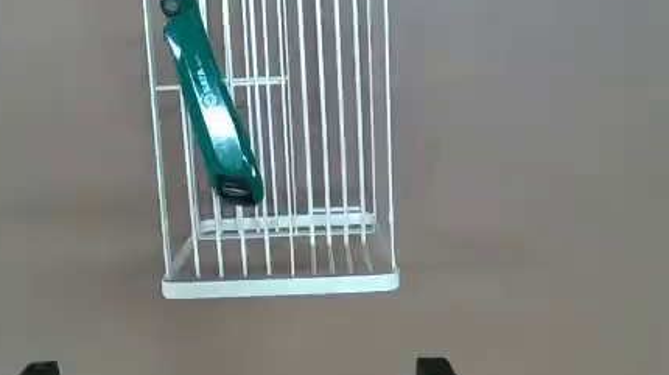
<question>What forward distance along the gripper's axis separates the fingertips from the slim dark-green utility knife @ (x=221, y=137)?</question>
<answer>The forward distance from the fingertips along the gripper's axis to the slim dark-green utility knife @ (x=221, y=137) is 283 mm.</answer>
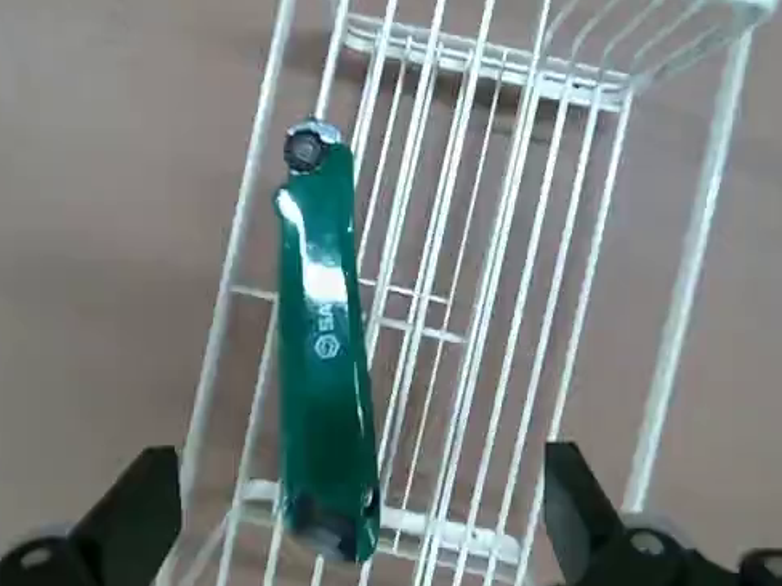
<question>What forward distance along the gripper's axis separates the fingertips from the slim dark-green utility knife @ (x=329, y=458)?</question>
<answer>The forward distance from the fingertips along the gripper's axis to the slim dark-green utility knife @ (x=329, y=458) is 62 mm.</answer>
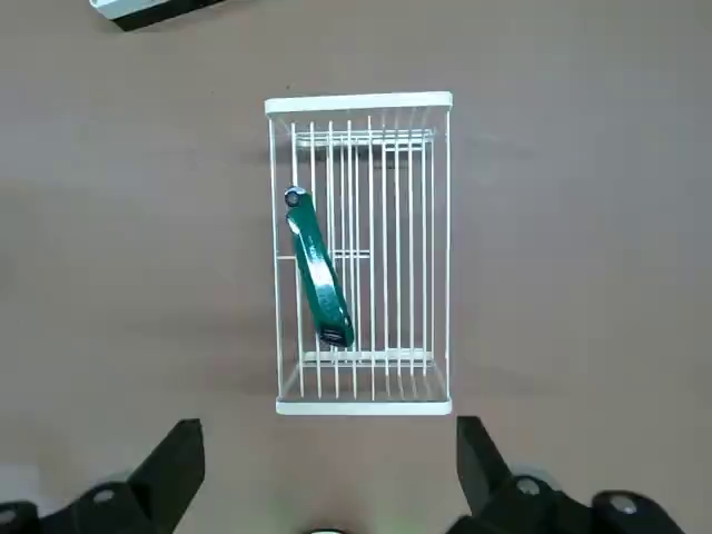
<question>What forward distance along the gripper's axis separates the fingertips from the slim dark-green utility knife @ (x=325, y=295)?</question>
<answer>The forward distance from the fingertips along the gripper's axis to the slim dark-green utility knife @ (x=325, y=295) is 268 mm.</answer>
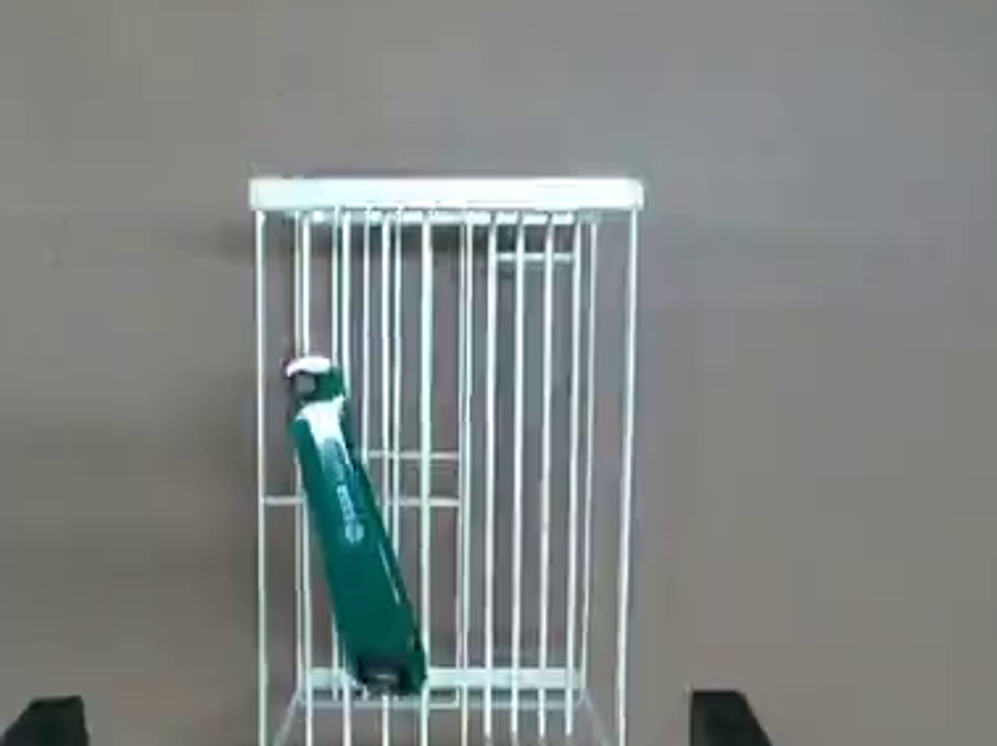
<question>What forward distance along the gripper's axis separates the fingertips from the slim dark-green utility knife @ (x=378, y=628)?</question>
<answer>The forward distance from the fingertips along the gripper's axis to the slim dark-green utility knife @ (x=378, y=628) is 306 mm.</answer>
